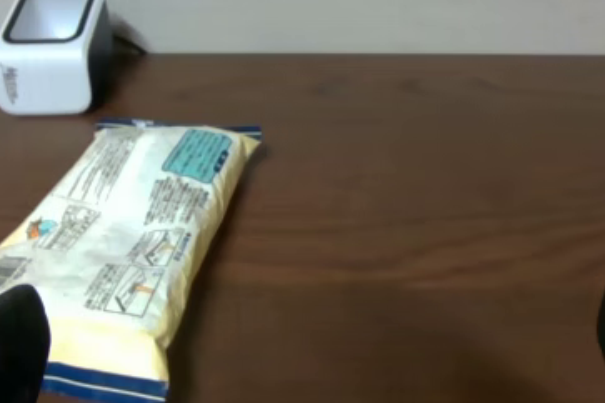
**Question:** If I rotate the picture 90 degrees clockwise, is the gripper above or below the white barcode scanner at pixel <49, 54>?
**Answer:** Below.

**Question:** Should a planner that only sees the left half of the picture be able to grasp the long white snack bag at pixel <109, 243>?
**Answer:** Yes.

